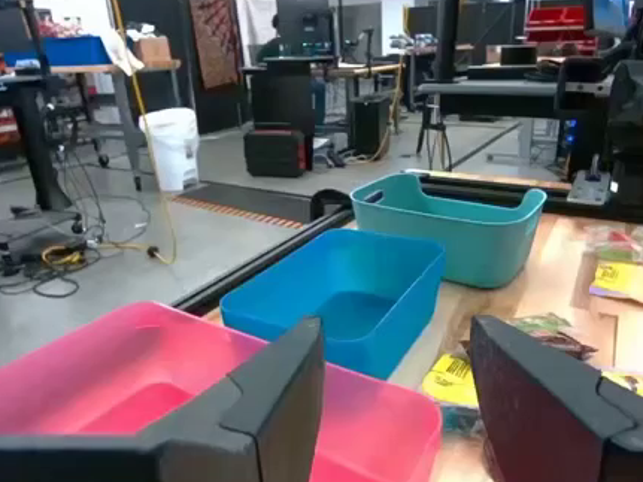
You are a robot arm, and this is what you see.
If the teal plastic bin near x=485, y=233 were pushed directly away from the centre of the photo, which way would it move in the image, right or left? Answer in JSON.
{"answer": "right"}

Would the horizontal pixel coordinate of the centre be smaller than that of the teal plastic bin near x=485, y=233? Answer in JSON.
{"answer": "yes"}

